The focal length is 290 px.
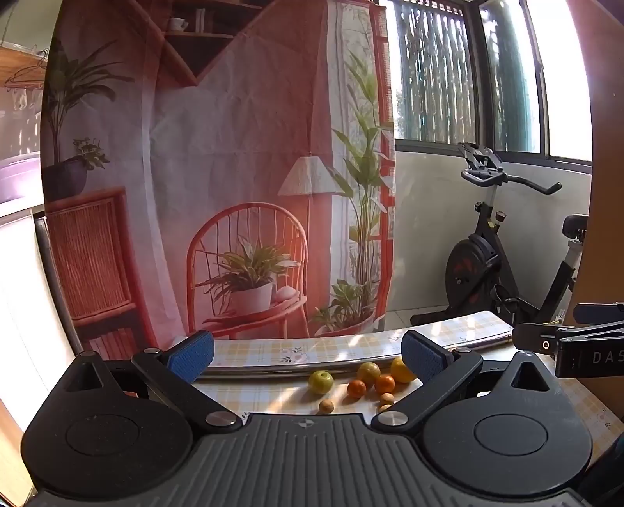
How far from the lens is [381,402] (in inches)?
18.40

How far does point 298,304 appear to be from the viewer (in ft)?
3.255

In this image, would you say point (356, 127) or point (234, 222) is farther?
point (356, 127)

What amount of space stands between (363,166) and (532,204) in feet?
3.187

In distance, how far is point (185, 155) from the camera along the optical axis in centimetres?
63.3

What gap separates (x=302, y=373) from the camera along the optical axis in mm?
557

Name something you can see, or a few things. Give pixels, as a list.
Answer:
- lemon (401, 370)

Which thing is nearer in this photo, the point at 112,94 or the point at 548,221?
the point at 112,94

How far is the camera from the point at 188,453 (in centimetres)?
4.7

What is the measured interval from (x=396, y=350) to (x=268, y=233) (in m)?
0.478

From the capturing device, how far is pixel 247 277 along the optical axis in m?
0.835

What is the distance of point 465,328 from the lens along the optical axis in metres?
0.694

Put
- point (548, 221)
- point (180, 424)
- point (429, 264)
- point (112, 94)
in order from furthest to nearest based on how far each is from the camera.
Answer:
point (429, 264) > point (548, 221) > point (112, 94) > point (180, 424)

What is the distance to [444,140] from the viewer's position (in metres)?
1.604

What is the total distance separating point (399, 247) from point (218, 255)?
119.2 cm

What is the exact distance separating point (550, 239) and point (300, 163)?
1.256 meters

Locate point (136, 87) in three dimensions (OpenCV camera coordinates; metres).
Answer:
(-0.396, -0.413, 0.503)

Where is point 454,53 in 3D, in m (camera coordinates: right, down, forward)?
(1.004, -1.431, 1.402)
